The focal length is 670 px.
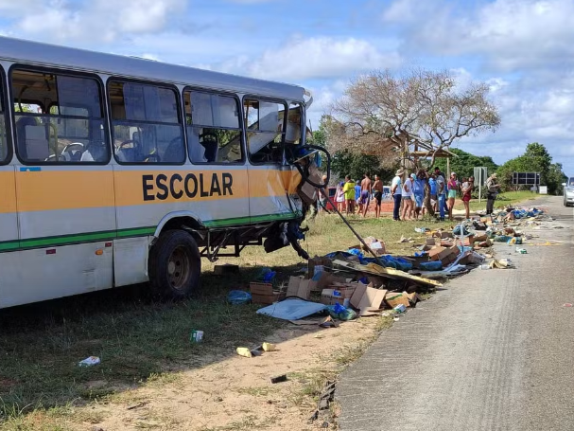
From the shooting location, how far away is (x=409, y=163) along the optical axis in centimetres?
3856

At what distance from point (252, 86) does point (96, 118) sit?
3173mm

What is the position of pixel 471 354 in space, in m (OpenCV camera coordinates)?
(1.85, 1.39, 6.68)

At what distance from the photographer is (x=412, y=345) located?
23.2ft

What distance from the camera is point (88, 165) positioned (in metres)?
7.66

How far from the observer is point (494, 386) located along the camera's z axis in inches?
223

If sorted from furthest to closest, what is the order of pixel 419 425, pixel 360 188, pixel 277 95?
pixel 360 188
pixel 277 95
pixel 419 425

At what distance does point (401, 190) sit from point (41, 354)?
1833 centimetres

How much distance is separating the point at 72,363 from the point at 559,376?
14.6 ft

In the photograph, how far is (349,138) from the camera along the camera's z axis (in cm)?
3991

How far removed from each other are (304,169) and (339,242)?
5.03m

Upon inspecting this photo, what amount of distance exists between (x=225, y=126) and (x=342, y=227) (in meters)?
10.3

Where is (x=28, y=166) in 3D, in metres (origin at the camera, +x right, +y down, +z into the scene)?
(-2.69, -0.51, 6.94)

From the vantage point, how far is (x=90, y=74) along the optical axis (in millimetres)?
7789

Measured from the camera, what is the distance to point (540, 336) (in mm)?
7312

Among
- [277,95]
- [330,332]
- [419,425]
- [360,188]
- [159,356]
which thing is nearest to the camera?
[419,425]

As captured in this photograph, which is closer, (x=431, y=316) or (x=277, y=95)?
(x=431, y=316)

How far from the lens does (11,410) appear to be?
4.93 metres

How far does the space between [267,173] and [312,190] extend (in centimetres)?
117

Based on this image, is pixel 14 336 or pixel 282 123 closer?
pixel 14 336

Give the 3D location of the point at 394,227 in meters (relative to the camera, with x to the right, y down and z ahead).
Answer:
(3.32, 0.38, 20.48)

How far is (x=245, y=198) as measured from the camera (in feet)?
33.2

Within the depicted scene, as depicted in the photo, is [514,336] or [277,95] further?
[277,95]
